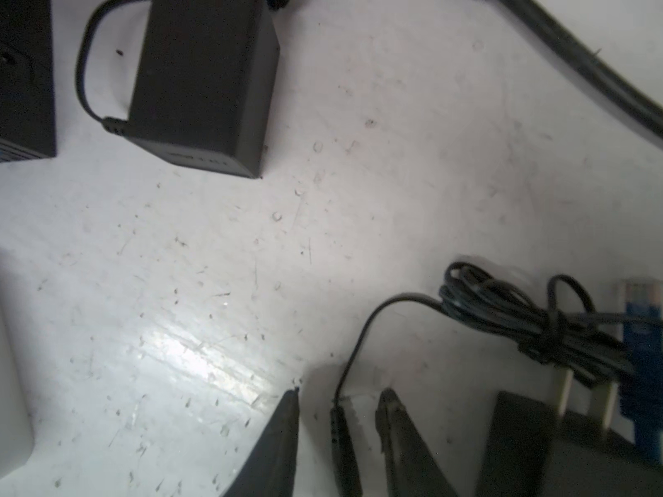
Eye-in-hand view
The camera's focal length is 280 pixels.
Operator: Please report the distance between the lens and the plug at <342, 434>. Report lengths in centimeters. Round it.
Robot: About 10 cm
Operator: The spot at pixel <17, 391> or the spot at pixel <529, 312>: which one is farther away from the camera?
Robot: The spot at pixel <17, 391>
Operator: Tell me which of the spot at pixel <529, 439> and the spot at pixel <201, 366> is more distant from the lens.
Robot: The spot at pixel <201, 366>
Operator: Tell me the distance from the viewpoint to the spot at pixel <262, 273>. Report lengths in centimeters. Round it.
Robot: About 11 cm
Operator: Camera-to-spot at pixel <140, 364> range? Report lengths in centimeters. Round it.
Robot: About 11 cm
Operator: How far from the camera would you say the spot at pixel <349, 200> is? Report lengths in centimeters. Round it.
Robot: About 10 cm
